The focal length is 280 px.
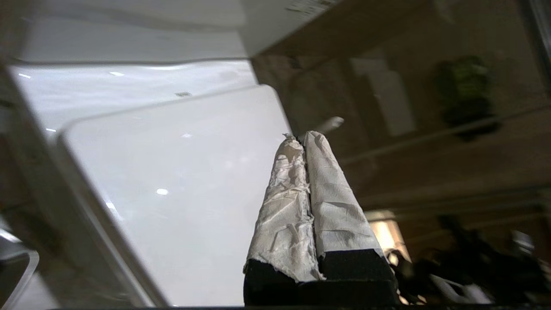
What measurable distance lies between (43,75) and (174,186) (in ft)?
0.674

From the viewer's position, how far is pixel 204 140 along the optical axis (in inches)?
17.24

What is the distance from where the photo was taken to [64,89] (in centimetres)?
34.1

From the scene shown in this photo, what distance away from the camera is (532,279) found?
53.3cm

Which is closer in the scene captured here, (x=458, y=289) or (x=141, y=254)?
(x=141, y=254)

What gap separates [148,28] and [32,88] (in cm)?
15.8

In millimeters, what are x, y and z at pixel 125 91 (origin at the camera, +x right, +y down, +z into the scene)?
(-214, -96, 391)

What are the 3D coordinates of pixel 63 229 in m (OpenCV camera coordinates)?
(-0.297, 0.099, 0.381)

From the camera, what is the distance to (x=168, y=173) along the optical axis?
0.383 meters

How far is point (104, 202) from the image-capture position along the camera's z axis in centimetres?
32.2

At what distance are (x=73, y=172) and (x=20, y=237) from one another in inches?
6.56

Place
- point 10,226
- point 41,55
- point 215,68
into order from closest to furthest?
point 41,55, point 10,226, point 215,68

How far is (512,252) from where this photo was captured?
554 millimetres

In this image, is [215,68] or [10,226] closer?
[10,226]

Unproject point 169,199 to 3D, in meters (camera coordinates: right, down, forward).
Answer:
(-0.145, 0.056, 0.375)

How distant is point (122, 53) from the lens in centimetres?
35.9

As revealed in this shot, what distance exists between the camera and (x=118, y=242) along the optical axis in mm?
338

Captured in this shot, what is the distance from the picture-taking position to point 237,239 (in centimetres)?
43.6

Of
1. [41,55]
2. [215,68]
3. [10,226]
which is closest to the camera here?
[41,55]

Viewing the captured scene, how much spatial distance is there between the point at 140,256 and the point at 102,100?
0.209 metres

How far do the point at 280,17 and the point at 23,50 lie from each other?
324 millimetres

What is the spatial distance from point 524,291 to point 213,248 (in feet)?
2.005
